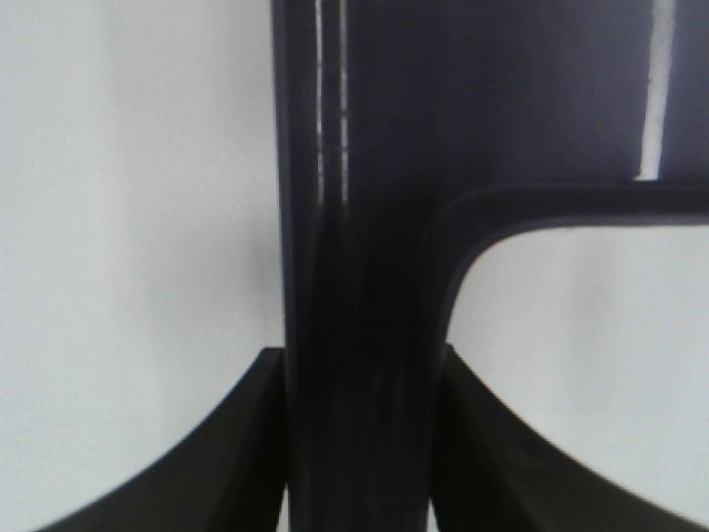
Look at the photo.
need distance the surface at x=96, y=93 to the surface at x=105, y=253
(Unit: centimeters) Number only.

5.0

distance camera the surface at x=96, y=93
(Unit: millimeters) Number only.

169

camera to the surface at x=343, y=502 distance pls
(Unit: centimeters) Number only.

12.4

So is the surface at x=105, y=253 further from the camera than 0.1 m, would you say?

yes

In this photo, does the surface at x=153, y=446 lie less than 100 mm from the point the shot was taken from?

no

